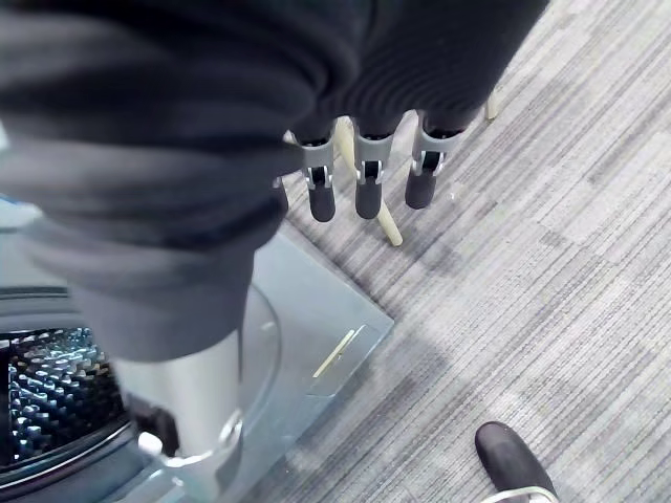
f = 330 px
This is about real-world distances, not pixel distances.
The vector from the point at [659, 456] to the point at [634, 232] has a length of 0.320 meters.
Of the point at [507, 93] and the point at [477, 301], the more distant from the viewpoint is the point at [507, 93].
From the camera, the point at [634, 232] is more distant than the point at [246, 353] by 0.170 meters.
